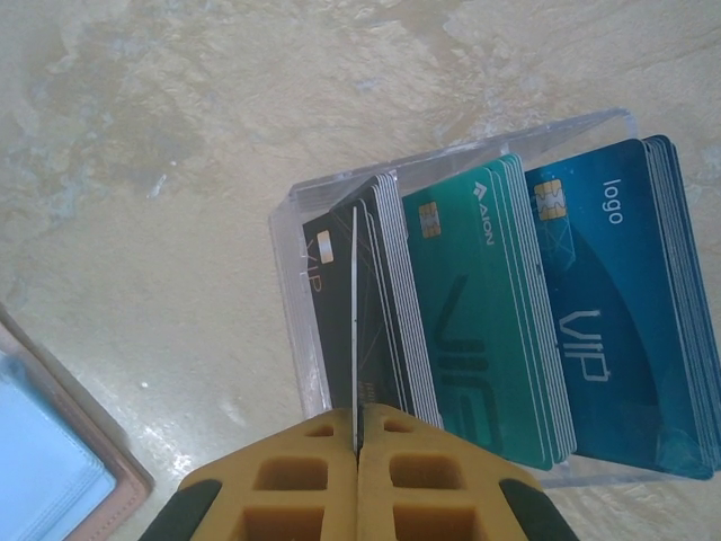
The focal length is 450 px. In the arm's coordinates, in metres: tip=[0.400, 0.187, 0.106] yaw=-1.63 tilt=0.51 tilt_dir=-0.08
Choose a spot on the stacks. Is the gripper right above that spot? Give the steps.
Stacks: pixel (473, 304)
Going straight down, the gripper lands at: (361, 382)
Gap right in the image ≈ 0.034 m
Gap up in the image ≈ 0.024 m
Image right, in the arm's axes = (cos(yaw), sin(yaw)) = (cos(-1.63), sin(-1.63)) = (-0.059, -0.998)
Image up, in the arm's axes = (-sin(yaw), cos(yaw)) = (0.998, -0.059)
Move = gap right × image right + gap up × image up = 0.034 × (-0.059, -0.998) + 0.024 × (0.998, -0.059) = (0.022, -0.035) m
New position = tip + move = (0.400, 0.187) + (0.022, -0.035) = (0.422, 0.152) m
Length of the move = √(0.022² + (-0.035)²) = 0.041 m
Lined up (within 0.02 m)? 0.041 ≥ 0.02, so no
